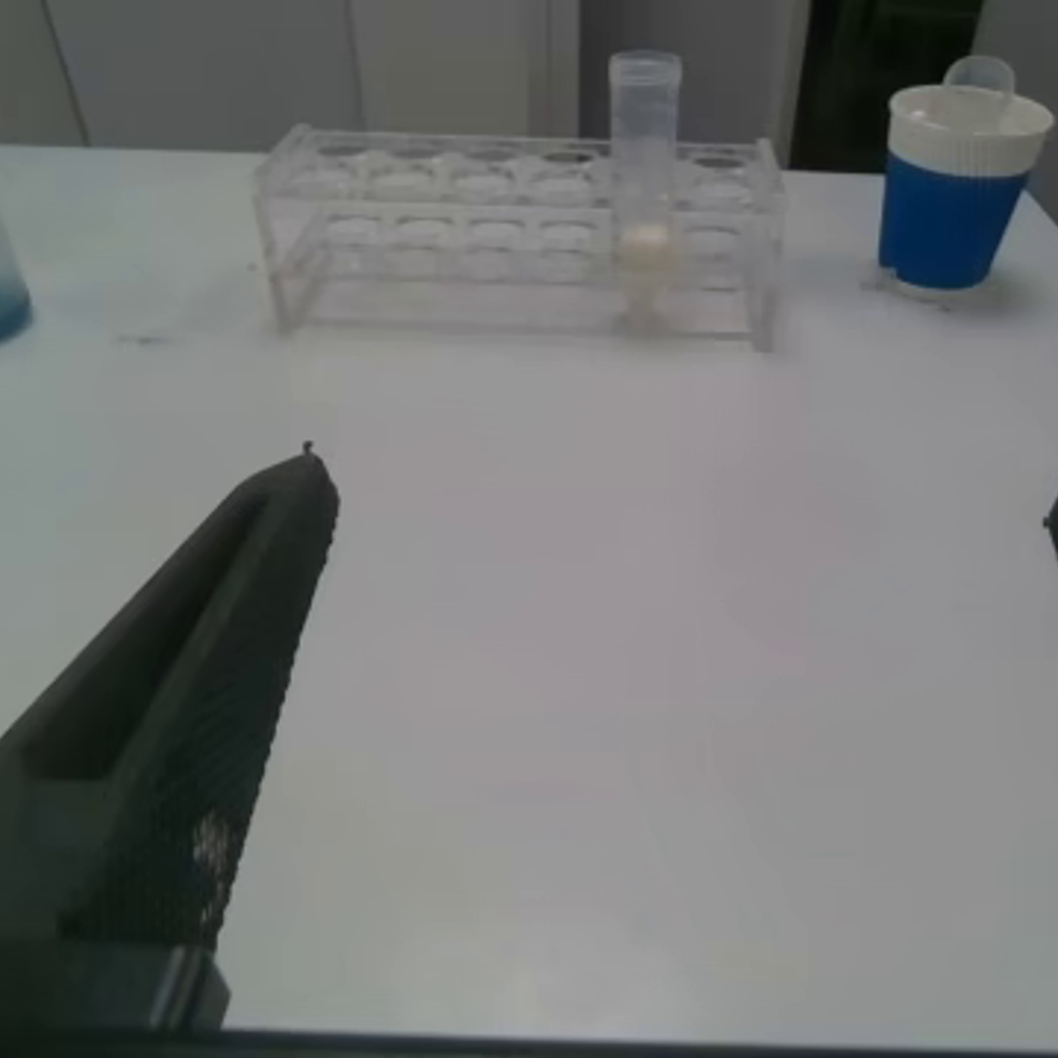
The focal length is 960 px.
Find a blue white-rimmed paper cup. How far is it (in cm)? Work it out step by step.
Position in the image: (956, 171)
Endpoints: (957, 290), (974, 85)
Span in pixels = sqrt((974 - 957)^2 + (290 - 85)^2) = 206 px
Real span: about 9.7 cm
Depth = focal length * real span / span in pixels = 960 * 9.7 / 206 = 45.2 cm
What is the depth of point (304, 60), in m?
1.268
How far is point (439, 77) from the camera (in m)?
1.142
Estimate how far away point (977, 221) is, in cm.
47.2
